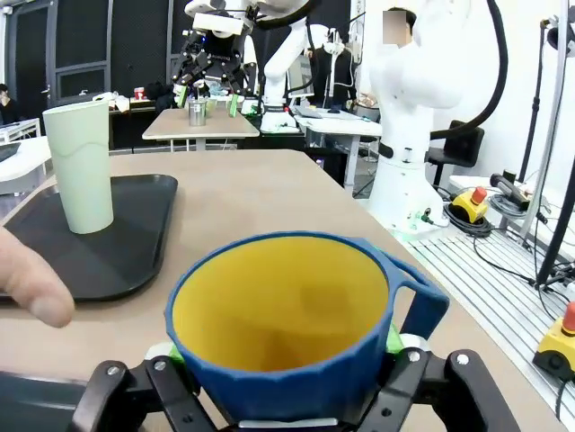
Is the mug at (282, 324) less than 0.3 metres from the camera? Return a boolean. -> True
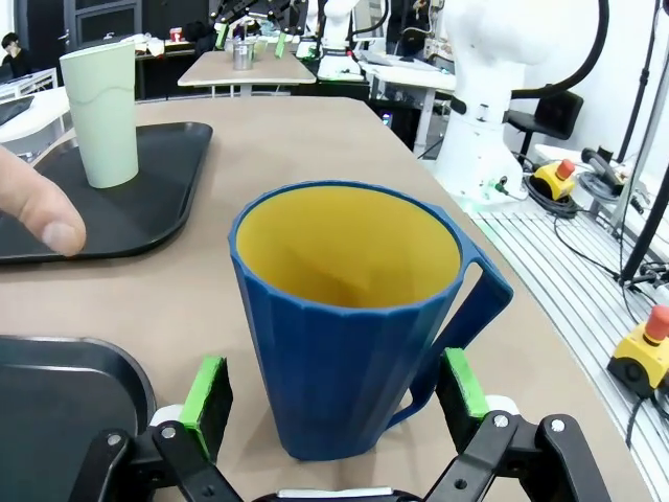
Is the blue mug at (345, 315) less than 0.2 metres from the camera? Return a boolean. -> True
